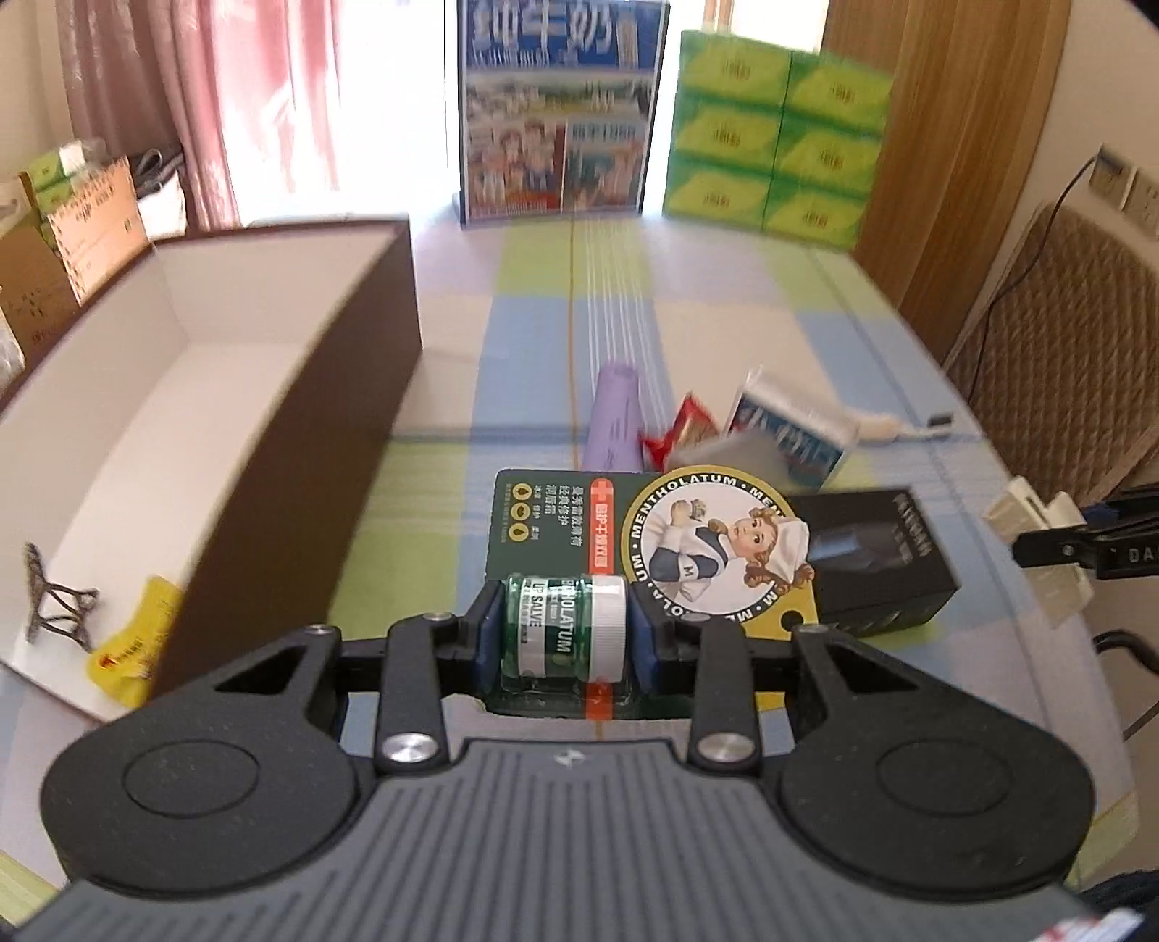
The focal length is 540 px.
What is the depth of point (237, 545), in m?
0.172
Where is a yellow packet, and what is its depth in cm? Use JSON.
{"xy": [122, 649], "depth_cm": 21.6}
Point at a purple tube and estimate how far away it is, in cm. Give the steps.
Pixel: (617, 420)
Edge pixels: (590, 417), (641, 417)
Apparent span = 641 - 590 = 51 px
True span: about 3.3 cm
Distance from the camera = focal length * true span / apparent span = 540 * 3.3 / 51 = 34.9 cm
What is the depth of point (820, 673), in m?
0.074
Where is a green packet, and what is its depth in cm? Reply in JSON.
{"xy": [726, 67], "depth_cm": 48.0}
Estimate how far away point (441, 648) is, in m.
0.097
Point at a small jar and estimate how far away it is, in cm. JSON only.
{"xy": [565, 626], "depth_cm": 12.2}
